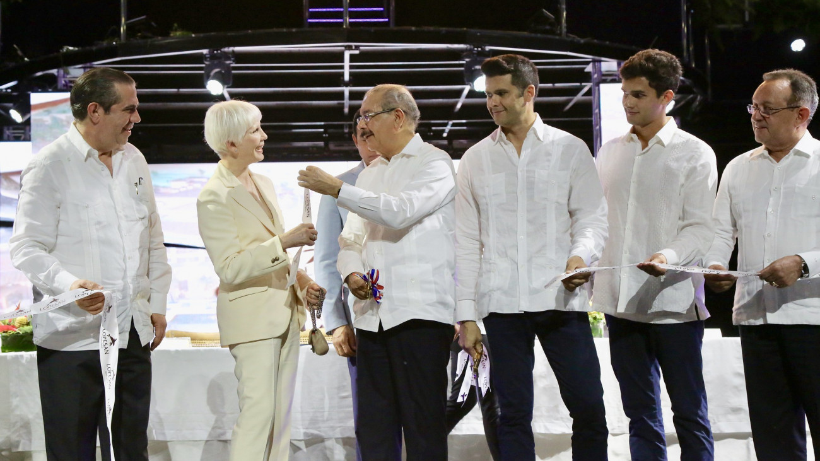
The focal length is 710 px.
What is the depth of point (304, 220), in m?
2.682
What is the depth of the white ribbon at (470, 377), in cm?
275.6
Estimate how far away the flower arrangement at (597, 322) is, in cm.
384.8
